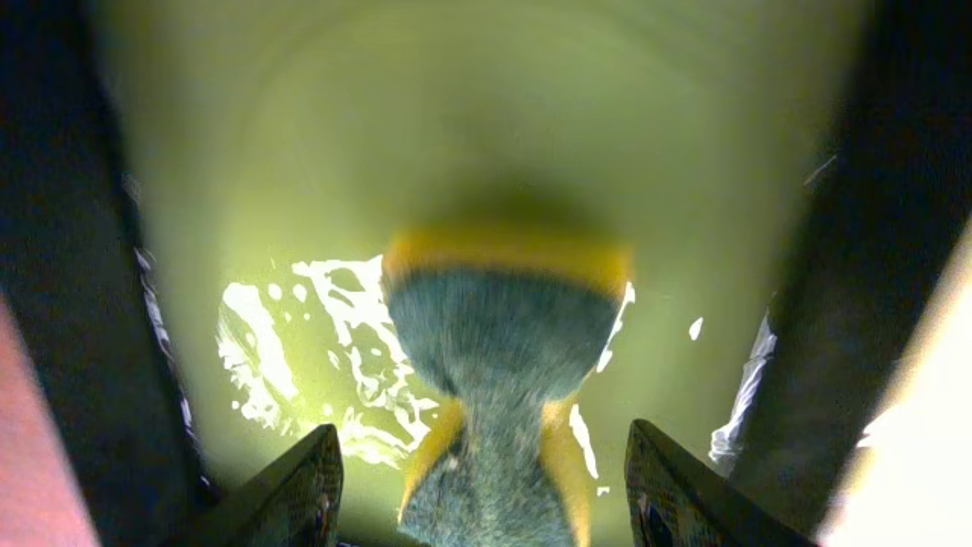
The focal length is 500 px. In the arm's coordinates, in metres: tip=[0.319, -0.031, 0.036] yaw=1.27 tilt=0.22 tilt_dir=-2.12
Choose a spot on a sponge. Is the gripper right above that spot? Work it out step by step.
Sponge: pixel (504, 290)
Spot straight below the gripper: (496, 407)
Error right in the picture ≈ 0.001 m
Error up in the picture ≈ 0.027 m
Picture right, in the arm's axes = (cos(yaw), sin(yaw)) = (cos(1.27), sin(1.27)) = (0.296, 0.955)
Picture up, in the arm's axes = (-sin(yaw), cos(yaw)) = (-0.955, 0.296)
Move = error right × picture right + error up × picture up = 0.001 × (0.296, 0.955) + 0.027 × (-0.955, 0.296) = (-0.025, 0.009) m
Goal = tip + move = (0.319, -0.031) + (-0.025, 0.009) = (0.294, -0.022) m
Distance to move = √((-0.025)² + 0.009²) = 0.027 m
Lined up (within 0.02 m)? 0.027 ≥ 0.02, so no
